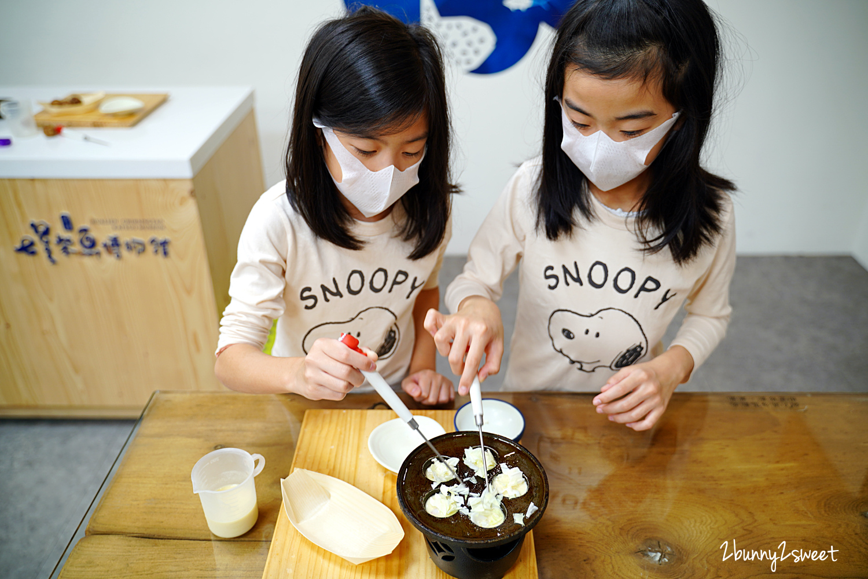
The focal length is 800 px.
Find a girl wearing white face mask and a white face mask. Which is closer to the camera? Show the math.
Girl wearing white face mask: pixel (350, 222), depth ~ 110.4 cm
White face mask: pixel (609, 153), depth ~ 99.0 cm
Compare the depths: 99.0 < 110.4
Closer: white face mask
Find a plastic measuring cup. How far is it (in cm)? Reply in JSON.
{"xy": [228, 490], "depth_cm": 84.3}
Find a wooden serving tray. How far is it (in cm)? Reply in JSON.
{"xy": [100, 117], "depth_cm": 166.9}
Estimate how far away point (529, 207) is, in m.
1.158
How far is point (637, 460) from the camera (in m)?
0.974
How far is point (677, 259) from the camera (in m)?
1.114
